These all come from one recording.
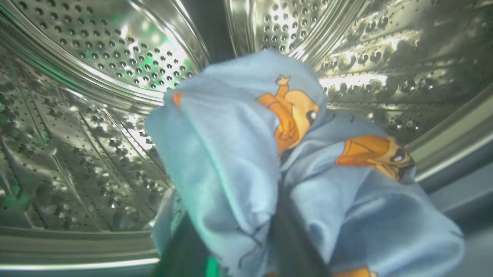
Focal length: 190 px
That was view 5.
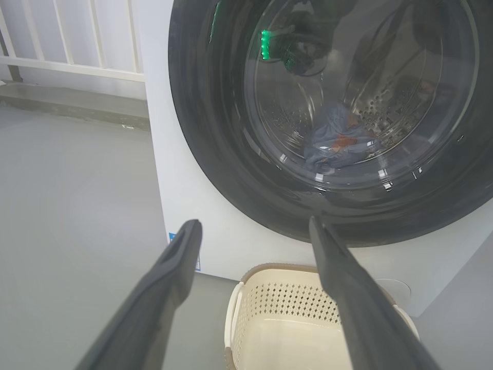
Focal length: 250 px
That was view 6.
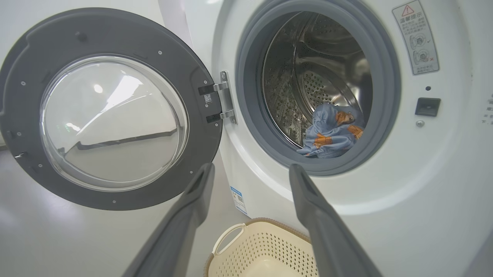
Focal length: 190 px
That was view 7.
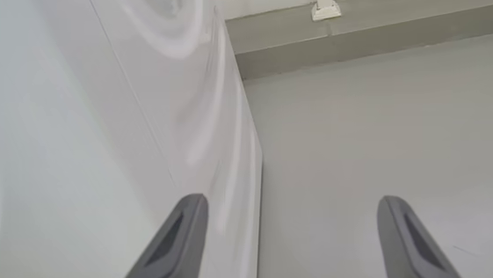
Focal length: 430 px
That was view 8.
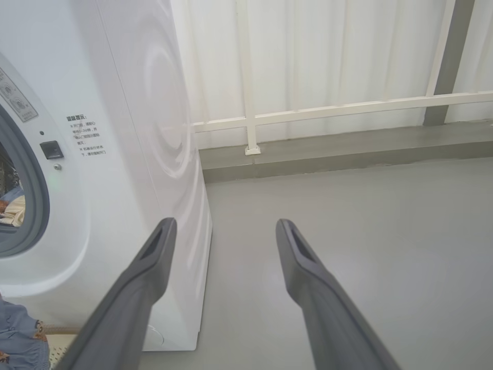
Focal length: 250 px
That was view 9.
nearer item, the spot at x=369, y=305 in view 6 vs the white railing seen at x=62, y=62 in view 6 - the spot at x=369, y=305 in view 6
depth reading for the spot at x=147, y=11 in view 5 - 0.239 m
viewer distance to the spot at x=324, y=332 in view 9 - 0.067 m
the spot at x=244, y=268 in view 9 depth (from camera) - 0.722 m
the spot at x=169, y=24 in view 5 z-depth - 0.250 m
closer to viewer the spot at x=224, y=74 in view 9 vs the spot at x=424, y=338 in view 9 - the spot at x=424, y=338 in view 9
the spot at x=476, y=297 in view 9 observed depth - 0.590 m
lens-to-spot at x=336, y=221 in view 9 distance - 0.877 m
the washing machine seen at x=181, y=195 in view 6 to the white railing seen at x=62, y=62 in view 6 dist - 1.349 m
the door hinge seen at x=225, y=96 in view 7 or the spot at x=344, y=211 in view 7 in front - the spot at x=344, y=211 in view 7
